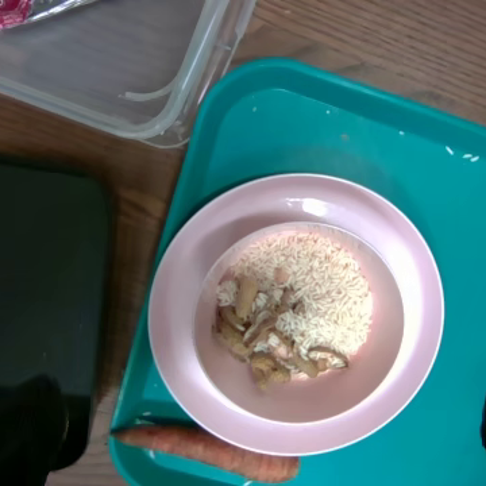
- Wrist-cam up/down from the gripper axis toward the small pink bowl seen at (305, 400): down
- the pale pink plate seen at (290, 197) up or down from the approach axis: down
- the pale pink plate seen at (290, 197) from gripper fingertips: 18.3 centimetres
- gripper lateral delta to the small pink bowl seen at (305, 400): 1.9 centimetres right
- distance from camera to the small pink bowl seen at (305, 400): 27.4 centimetres
